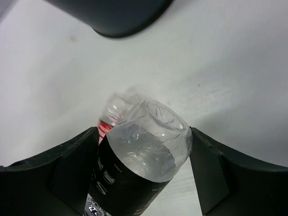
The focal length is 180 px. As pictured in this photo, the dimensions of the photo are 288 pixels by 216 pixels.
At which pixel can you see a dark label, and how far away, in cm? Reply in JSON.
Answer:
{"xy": [124, 185], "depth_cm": 11.3}

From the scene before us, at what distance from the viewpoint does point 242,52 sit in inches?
8.90

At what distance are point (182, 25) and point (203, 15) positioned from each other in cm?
3.3

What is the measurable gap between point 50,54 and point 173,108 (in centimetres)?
34.5

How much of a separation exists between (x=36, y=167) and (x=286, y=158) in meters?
0.247

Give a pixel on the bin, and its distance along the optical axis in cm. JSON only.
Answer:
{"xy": [113, 15], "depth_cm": 26.0}

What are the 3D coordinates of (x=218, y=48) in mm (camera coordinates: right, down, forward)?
(104, -81, 241)

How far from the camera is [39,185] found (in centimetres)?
6.5

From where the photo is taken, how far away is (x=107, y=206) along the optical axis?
122 millimetres

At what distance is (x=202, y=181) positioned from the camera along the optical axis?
110 millimetres

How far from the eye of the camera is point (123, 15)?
0.264 m

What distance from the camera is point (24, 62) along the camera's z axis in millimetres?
496

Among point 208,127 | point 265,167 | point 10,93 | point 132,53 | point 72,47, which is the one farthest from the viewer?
point 10,93

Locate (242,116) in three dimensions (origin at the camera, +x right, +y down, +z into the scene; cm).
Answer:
(12.7, 1.2, 22.3)

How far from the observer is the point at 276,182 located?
0.157 ft

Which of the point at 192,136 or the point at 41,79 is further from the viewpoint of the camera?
the point at 41,79

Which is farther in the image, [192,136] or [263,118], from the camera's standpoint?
[263,118]

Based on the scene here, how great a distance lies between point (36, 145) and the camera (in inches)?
17.79

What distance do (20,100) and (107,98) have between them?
324mm
